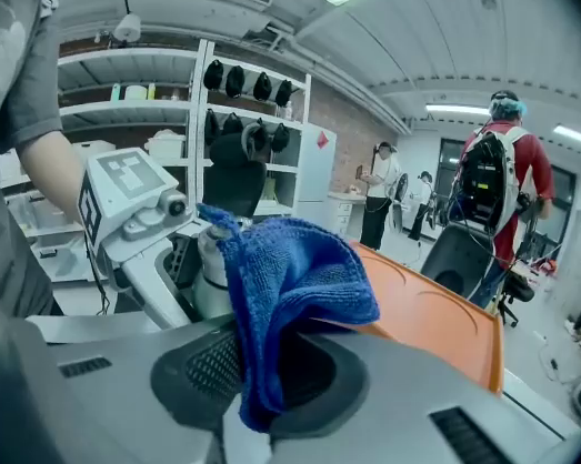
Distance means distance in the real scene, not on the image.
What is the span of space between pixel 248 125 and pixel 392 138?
4.827m

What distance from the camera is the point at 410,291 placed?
0.184m

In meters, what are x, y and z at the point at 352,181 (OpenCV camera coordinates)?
(1.297, -1.033, 3.347)

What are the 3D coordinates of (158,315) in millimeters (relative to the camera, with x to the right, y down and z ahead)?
(-91, 60, 89)

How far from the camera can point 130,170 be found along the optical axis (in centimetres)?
10.9

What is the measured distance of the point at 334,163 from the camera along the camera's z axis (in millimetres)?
2914

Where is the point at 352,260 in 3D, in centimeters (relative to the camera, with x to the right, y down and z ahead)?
(3.9, 1.8, 10.3)

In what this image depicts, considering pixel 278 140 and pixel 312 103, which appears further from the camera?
pixel 312 103

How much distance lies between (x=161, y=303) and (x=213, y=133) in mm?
1318

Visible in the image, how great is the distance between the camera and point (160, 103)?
2.622 feet

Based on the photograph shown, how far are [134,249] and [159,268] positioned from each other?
0.027 meters

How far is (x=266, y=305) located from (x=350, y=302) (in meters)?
0.049

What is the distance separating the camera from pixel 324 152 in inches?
72.62

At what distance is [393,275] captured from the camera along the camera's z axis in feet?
0.711

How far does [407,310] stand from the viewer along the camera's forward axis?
152 millimetres

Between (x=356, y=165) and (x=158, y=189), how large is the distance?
371.1 centimetres

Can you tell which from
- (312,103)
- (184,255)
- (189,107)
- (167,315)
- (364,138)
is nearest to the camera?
(167,315)

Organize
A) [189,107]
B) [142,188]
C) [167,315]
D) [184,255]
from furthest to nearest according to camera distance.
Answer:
[189,107] > [184,255] > [142,188] > [167,315]

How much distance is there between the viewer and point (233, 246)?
0.258 feet

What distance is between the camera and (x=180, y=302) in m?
0.103

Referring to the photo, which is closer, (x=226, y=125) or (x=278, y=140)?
(x=226, y=125)

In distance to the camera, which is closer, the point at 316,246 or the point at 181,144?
the point at 316,246

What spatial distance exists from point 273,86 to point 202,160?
1038mm
